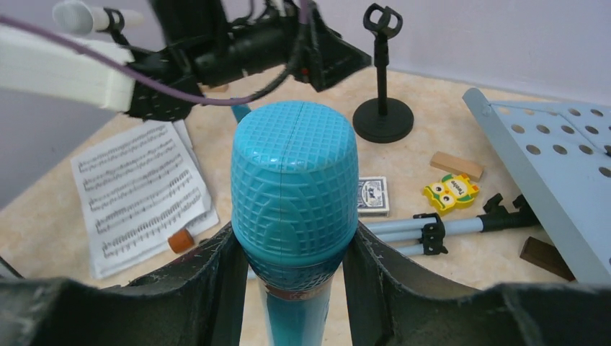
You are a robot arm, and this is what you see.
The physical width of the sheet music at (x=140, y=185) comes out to 21.1 centimeters.
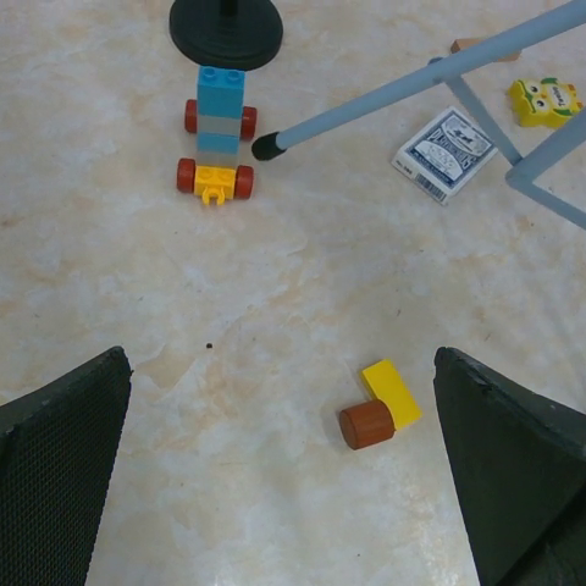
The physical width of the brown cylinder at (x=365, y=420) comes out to 3.7 centimeters.
